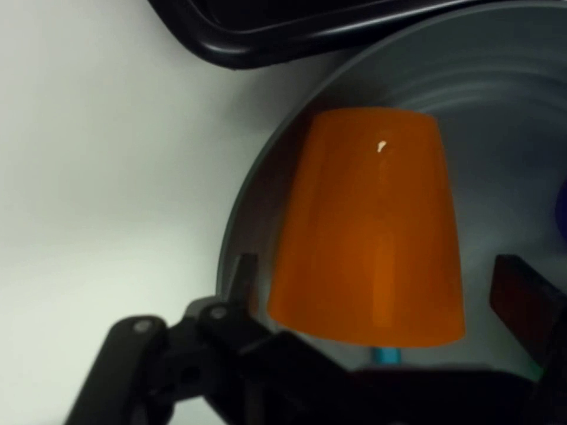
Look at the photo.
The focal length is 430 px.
Tell me the distance from the viewpoint to the black tray at [240, 49]. (in millimeters) Tell me briefly.
Roughly 169 millimeters from the viewpoint.

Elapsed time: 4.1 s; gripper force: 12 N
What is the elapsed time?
The elapsed time is 4.1 s.

Compute the depth of the orange cup at [370, 230] in camera coordinates. (in millimeters) Tell me briefly.
Close to 145 millimeters.

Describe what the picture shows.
A black robot gripper reaches toward an upside-down orange cup in a dark grey round dish on a white surface, with part of a black tray at the top.

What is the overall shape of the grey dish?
Round

